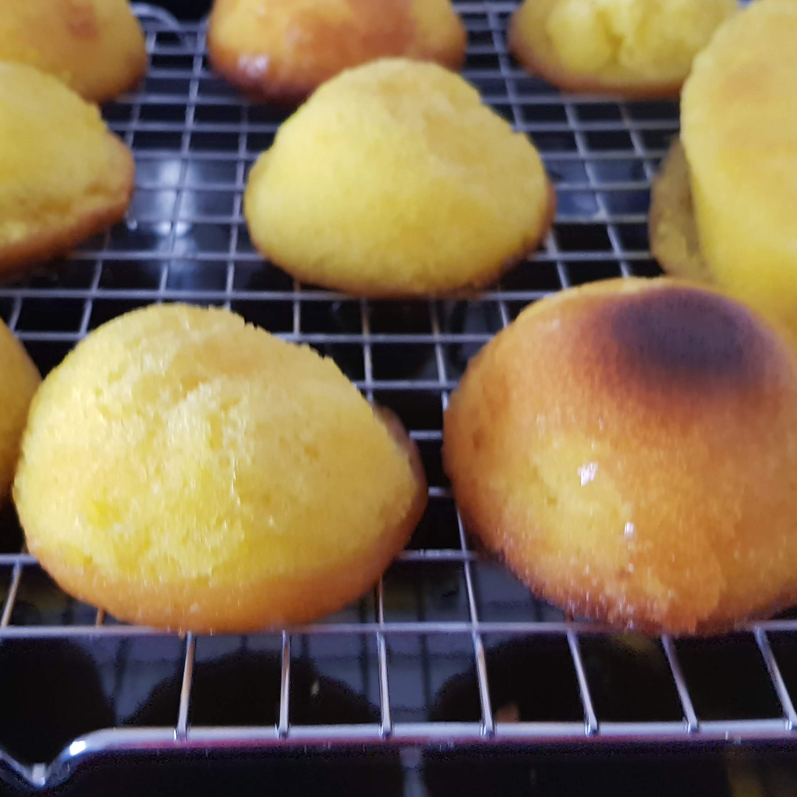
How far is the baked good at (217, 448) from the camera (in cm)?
18.5
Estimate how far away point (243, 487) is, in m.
0.168
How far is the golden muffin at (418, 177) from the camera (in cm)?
24.9
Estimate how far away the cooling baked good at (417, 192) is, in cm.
24.9
